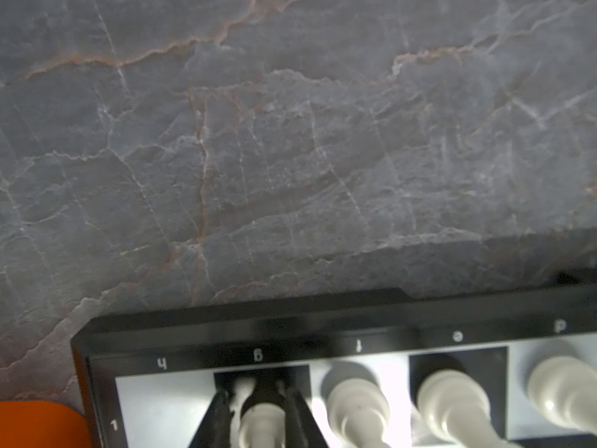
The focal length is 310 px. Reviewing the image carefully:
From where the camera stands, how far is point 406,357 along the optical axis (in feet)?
0.331

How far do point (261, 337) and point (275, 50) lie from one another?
0.087 metres

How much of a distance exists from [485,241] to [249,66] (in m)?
0.099

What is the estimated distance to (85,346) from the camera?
91 millimetres

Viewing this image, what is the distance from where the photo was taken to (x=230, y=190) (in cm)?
10.5

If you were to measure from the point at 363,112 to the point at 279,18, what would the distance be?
0.039 metres

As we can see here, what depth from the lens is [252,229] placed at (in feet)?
0.353

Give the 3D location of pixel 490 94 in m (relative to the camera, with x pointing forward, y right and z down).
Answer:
(0.110, 0.062, -0.040)

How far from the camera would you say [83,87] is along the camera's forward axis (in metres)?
0.095

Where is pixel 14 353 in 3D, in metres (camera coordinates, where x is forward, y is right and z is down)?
(0.104, -0.110, 0.047)

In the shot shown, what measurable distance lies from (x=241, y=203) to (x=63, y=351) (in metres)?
0.087

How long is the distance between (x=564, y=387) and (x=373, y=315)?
5.6cm

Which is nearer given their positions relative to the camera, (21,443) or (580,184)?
(21,443)

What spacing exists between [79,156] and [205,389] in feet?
0.281

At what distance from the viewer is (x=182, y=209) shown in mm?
104

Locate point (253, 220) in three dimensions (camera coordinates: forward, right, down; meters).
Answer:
(0.107, -0.016, -0.001)

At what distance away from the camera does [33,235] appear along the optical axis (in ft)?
0.324

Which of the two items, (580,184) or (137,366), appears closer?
(137,366)

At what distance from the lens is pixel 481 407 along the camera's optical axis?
0.094 m

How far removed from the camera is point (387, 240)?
0.113 metres
